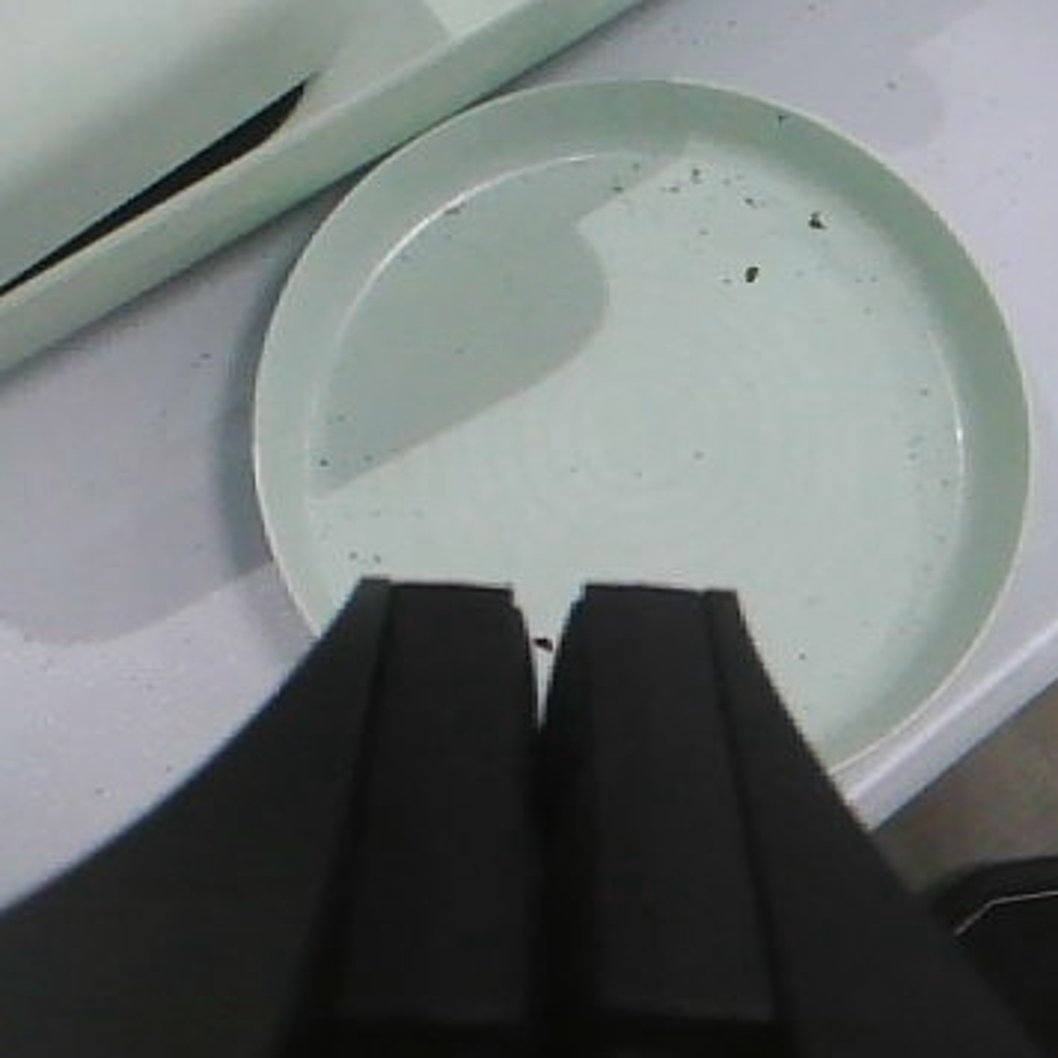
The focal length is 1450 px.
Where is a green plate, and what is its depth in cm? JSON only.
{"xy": [622, 334], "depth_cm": 37.0}
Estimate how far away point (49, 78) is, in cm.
28.2
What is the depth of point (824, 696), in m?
0.34
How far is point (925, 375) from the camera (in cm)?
36.7
